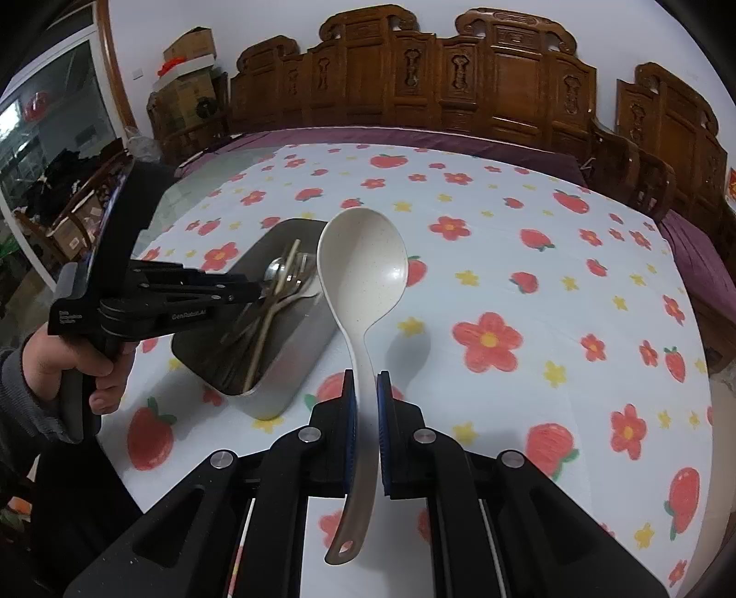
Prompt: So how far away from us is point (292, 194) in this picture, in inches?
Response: Roughly 19.2 inches from the viewpoint.

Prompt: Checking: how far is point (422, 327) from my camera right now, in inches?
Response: I'd say 10.6 inches.

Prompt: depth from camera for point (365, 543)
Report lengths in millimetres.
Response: The camera is 153 millimetres from point (365, 543).

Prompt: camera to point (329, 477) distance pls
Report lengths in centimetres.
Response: I'd say 6.6 centimetres.

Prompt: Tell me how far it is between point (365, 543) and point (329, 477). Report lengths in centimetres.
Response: It's about 15.0 centimetres.

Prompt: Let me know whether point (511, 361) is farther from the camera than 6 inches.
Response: yep

